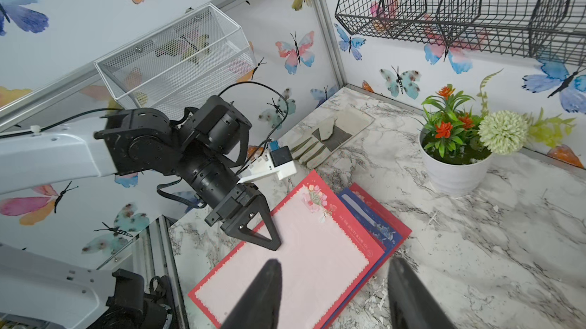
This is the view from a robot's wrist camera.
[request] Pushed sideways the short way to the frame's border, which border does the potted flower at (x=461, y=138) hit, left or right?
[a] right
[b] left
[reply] [a]
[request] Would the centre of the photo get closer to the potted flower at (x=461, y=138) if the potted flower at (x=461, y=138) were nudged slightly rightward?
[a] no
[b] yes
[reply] [a]
